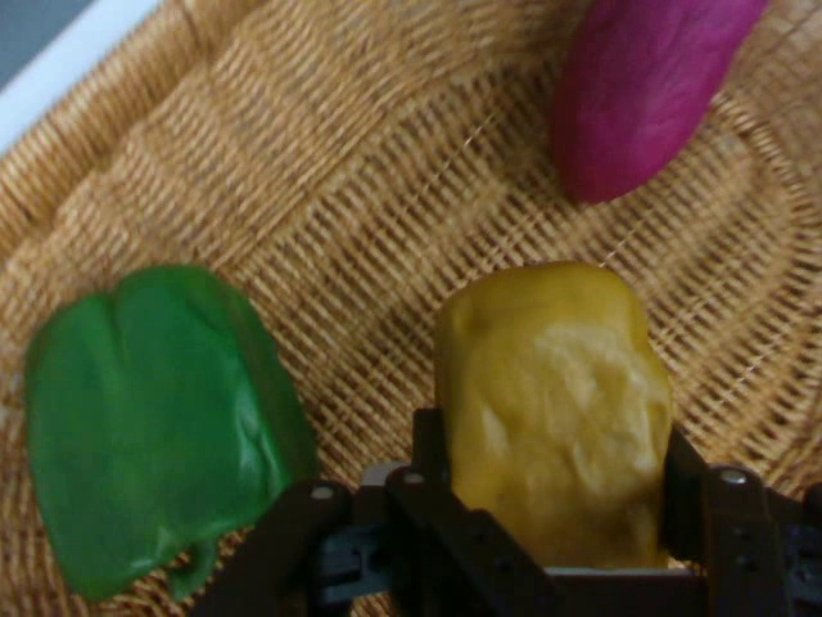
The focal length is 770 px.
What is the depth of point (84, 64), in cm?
28.6
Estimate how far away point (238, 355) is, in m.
0.197
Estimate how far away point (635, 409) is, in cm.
15.4
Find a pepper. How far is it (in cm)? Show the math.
Pixel: (170, 431)
Edge pixels: (102, 293), (213, 566)
Size in pixels = √((213 - 102)² + (566 - 293)²) = 295 px
Real size ≈ 7.8 cm
Distance from the camera = focal length · real size / size in pixels = 770 · 7.8 / 295 = 20.4 cm
